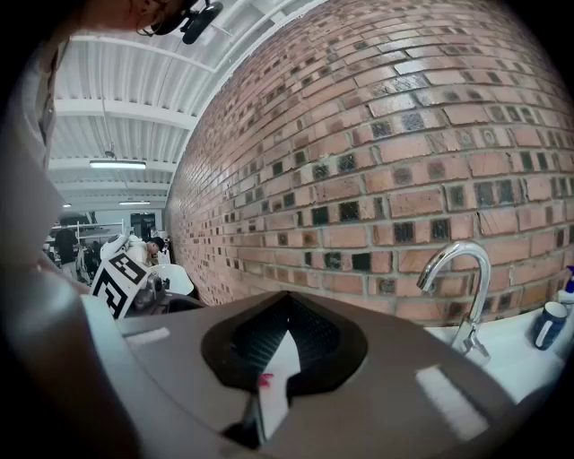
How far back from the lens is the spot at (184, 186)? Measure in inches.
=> I'd say 60.9 inches.
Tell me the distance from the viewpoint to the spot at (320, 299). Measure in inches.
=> Approximately 3.6 inches.
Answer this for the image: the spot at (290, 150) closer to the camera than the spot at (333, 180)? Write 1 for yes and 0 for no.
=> 0
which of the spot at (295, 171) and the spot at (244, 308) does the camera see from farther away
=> The spot at (295, 171) is farther.
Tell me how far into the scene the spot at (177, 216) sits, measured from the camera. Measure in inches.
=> It's roughly 80.3 inches from the lens.
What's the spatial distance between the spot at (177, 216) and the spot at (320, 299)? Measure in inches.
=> 111.8 inches
